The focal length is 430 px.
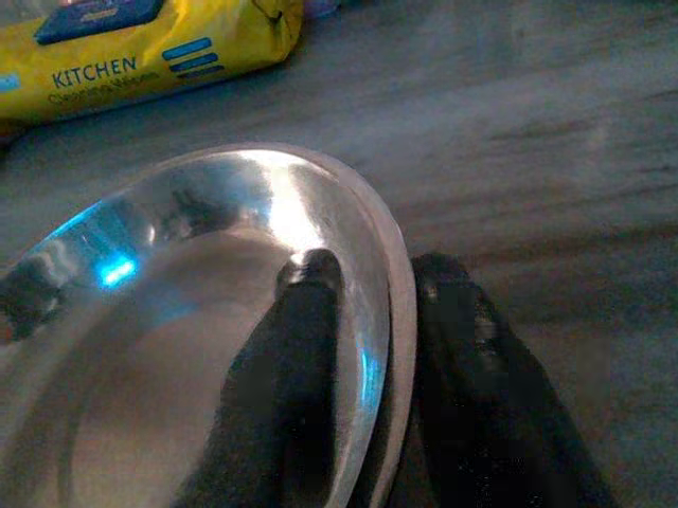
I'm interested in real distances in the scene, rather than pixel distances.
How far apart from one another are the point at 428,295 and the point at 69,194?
0.236 m

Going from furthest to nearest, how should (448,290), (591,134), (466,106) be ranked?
(466,106), (591,134), (448,290)

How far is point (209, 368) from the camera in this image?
5.43 inches

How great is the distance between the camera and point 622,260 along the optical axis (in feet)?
0.413

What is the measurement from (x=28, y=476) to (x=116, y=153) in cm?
18.7

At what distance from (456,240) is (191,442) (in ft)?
0.338

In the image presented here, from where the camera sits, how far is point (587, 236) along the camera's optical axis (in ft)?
0.444

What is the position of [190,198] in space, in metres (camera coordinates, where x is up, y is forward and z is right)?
(0.019, 0.166, -0.058)

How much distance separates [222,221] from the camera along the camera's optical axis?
0.168 metres

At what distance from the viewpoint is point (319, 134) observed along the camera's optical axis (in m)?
0.221

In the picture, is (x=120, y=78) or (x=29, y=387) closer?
(x=29, y=387)

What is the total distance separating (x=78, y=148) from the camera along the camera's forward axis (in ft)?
0.917

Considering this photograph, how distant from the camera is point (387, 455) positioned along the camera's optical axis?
66mm

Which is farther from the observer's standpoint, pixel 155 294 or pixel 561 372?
pixel 155 294

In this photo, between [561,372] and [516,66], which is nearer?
[561,372]

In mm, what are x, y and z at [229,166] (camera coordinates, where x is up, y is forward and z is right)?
(30, 157, -41)

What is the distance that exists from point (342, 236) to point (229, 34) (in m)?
0.190

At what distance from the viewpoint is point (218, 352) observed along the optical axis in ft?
0.463

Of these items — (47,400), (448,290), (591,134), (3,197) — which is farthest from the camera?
(3,197)

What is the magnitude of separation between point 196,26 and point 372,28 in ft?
0.424

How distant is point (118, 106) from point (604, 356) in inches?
12.78

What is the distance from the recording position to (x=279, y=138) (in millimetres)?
229

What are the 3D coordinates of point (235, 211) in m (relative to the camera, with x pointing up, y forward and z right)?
(0.015, 0.166, -0.040)
